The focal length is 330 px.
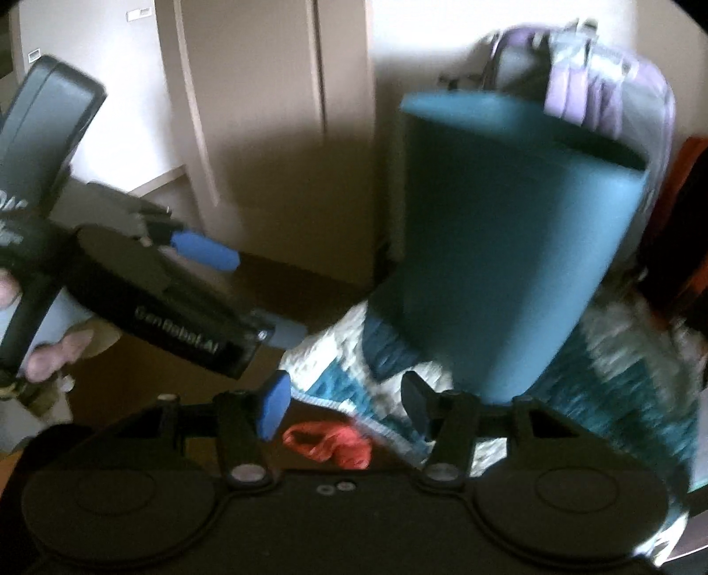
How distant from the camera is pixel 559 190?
0.165 meters

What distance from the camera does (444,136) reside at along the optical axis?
21.0 centimetres

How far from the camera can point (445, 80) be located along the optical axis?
51.5 cm

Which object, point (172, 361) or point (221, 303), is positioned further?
point (172, 361)

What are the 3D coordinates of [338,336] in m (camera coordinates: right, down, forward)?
(-0.011, 0.049, 0.450)

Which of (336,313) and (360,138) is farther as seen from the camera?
(336,313)

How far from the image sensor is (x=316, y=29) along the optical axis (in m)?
0.578

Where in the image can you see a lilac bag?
(597, 89)

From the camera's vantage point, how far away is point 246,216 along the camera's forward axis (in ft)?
3.702

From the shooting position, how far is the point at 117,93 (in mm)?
1434

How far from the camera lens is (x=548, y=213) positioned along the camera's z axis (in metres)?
0.181

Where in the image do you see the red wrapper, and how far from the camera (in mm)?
(329,445), 663 mm

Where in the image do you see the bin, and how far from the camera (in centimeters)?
(508, 243), 21.8 centimeters

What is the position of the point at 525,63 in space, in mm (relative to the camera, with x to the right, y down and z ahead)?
(250, -333, 321)

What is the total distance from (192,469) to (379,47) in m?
0.877

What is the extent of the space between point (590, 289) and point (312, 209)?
2.797 feet

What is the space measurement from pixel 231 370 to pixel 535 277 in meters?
0.213

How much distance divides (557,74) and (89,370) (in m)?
1.436

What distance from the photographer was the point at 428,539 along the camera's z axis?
40 mm

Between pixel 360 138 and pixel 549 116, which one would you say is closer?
pixel 549 116
